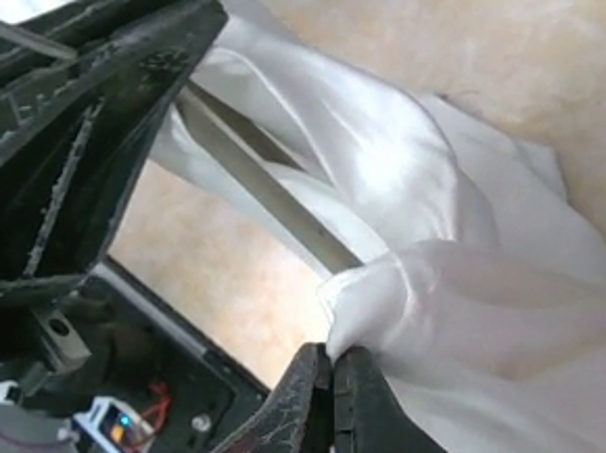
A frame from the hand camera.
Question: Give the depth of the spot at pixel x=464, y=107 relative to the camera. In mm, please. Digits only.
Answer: 622

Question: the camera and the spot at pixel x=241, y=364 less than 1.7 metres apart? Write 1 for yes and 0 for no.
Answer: 1

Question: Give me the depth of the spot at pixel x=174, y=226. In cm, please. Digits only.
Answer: 75

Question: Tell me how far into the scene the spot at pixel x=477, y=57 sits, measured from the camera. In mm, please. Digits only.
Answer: 625

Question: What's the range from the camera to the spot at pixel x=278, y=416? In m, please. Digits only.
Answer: 0.10

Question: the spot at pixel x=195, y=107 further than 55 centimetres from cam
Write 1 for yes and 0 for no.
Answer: 0

